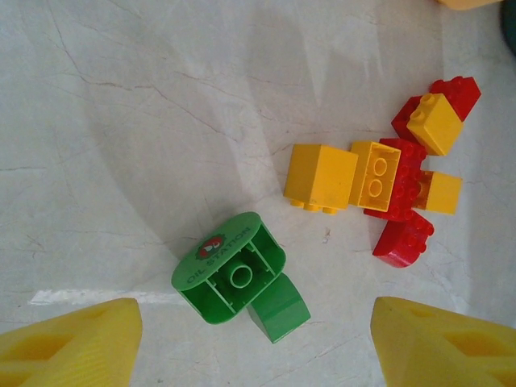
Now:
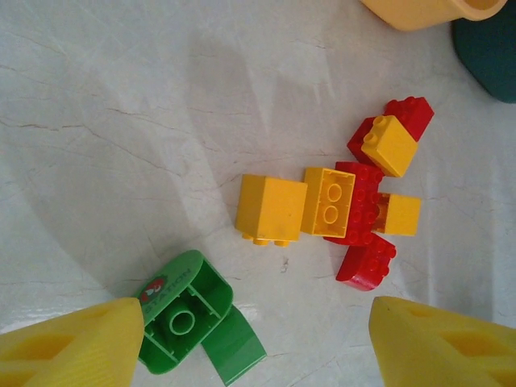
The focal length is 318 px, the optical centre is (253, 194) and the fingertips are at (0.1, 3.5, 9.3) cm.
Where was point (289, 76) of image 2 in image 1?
[342, 50]
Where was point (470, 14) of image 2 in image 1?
out of view
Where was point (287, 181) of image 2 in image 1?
[340, 150]
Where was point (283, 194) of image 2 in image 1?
[336, 162]
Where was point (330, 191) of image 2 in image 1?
[377, 165]
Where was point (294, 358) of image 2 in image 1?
[329, 327]
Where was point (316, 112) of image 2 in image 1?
[364, 88]
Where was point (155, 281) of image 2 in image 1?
[213, 239]
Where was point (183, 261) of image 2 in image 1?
[240, 221]
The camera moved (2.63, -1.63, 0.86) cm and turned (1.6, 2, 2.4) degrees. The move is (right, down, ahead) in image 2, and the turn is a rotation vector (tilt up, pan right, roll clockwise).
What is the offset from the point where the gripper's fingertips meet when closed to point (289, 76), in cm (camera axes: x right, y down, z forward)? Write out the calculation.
Match in image 1: (342, 50)
Lens distortion: small
Corrected for the turn = (342, 50) rotated by (-1.6, -2, -2.4) degrees = (323, 58)
Parallax in x = 323 - 289 = 34 px
Pixels from centre = 323 - 253 = 70 px
Depth = (focal length * move right - pixels from centre * move ahead) / parallax = (318 * 2.63 - 70 * 0.86) / 34 = (836.34 - 60.2) / 34 = 776.14 / 34 = 22.8 cm
Right of the camera = (x - centre x) * depth / focal length = (289 - 253) * 22.8 / 318 = 2.6 cm
Down from the camera = (y - centre y) * depth / focal length = (76 - 194) * 22.8 / 318 = -8.5 cm
From the fingertips = (right, down, depth) - fingertips = (2.6, -8.5, 22.8) - (0.1, 3.5, 9.3) = (2.5, -12.0, 13.5) cm
Would closing now pinch that exact spot? no
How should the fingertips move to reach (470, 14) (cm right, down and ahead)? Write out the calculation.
Match in image 1: out of view, so can't triangulate
Estimated depth ~ 21.0 cm
Right of the camera ~ 14.5 cm
Down from the camera ~ -12.0 cm
From the fingertips = (right, down, depth) - fingertips = (14.5, -12.0, 21.0) - (0.1, 3.5, 9.3) = (14.4, -15.5, 11.7) cm
Would closing now pinch that exact spot? no
